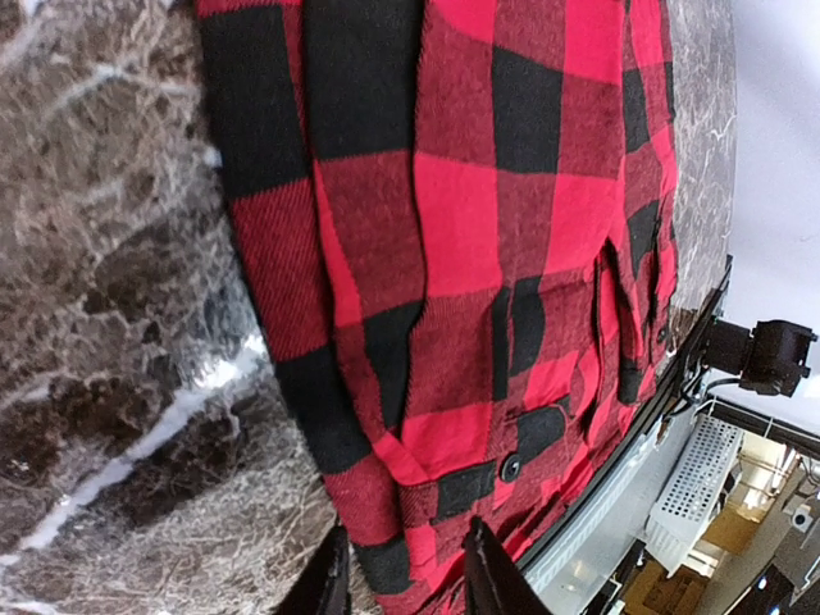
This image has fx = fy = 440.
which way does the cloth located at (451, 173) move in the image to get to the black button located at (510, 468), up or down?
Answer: Down
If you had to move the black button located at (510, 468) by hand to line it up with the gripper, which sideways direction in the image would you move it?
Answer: Left
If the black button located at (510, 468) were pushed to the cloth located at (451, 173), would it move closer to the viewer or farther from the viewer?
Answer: Closer
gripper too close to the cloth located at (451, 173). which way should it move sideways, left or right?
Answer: Left
